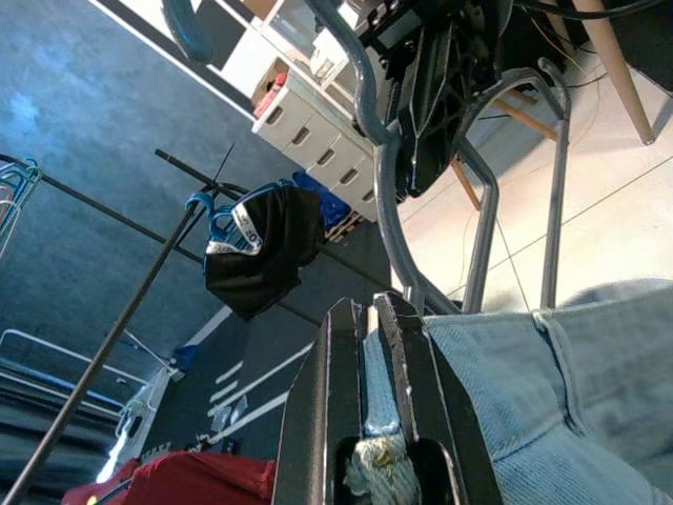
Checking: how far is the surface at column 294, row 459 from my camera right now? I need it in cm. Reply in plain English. 6.5 centimeters from the camera.
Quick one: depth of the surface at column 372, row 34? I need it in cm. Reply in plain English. About 17.4 centimeters from the camera.
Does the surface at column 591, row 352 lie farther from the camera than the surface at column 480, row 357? Yes.
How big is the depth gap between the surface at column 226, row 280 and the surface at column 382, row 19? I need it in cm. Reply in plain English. The surface at column 226, row 280 sits 83.4 centimeters further back.
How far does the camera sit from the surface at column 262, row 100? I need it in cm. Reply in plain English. The camera is 190.6 centimeters from the surface at column 262, row 100.
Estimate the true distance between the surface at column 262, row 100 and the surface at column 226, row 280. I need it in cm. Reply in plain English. It's about 117.1 centimeters.
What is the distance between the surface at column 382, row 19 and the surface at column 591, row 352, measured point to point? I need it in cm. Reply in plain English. Looks like 15.4 centimeters.
